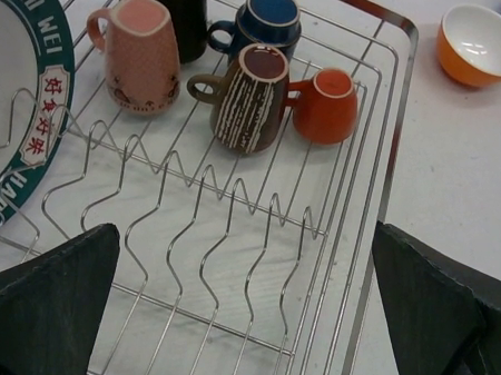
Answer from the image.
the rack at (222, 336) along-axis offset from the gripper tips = 6.2 cm.
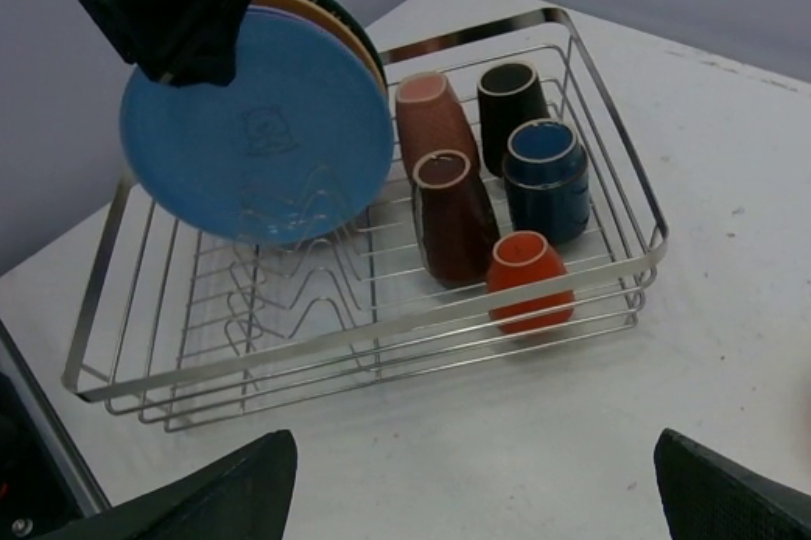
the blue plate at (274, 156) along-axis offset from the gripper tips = 35.5 cm.
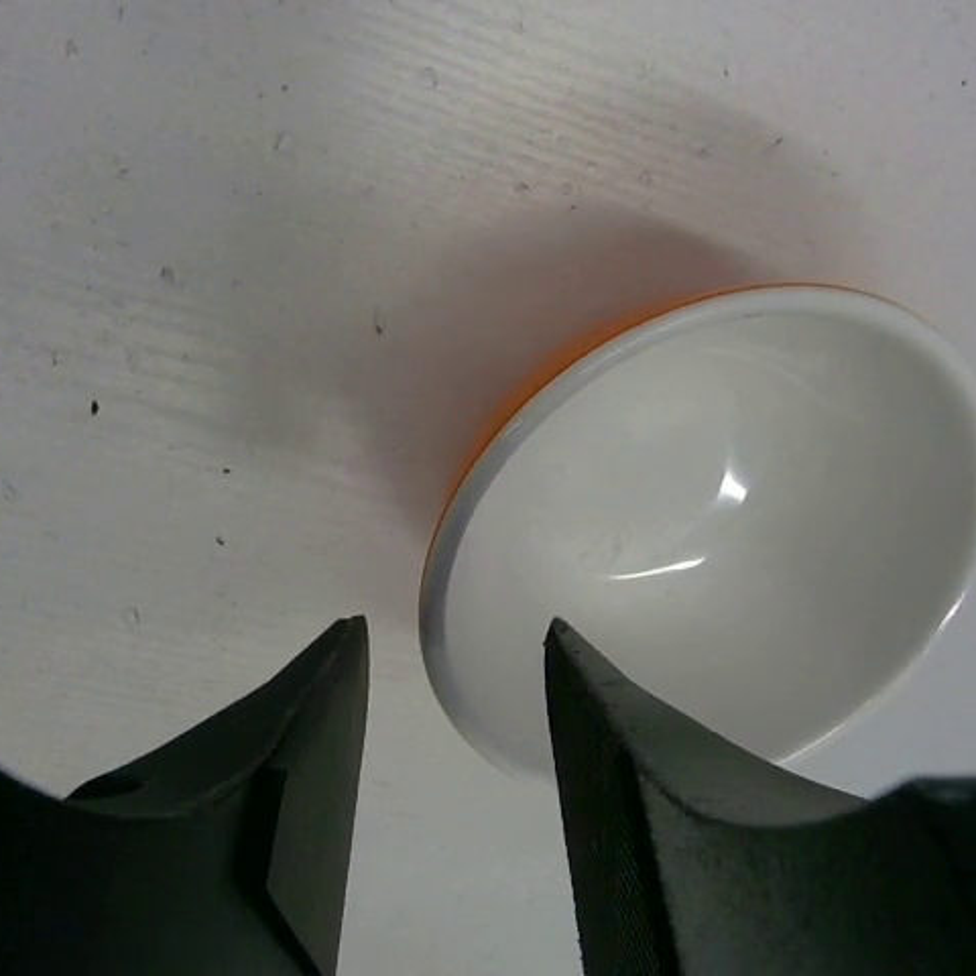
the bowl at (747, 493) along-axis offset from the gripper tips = 4.5 cm.
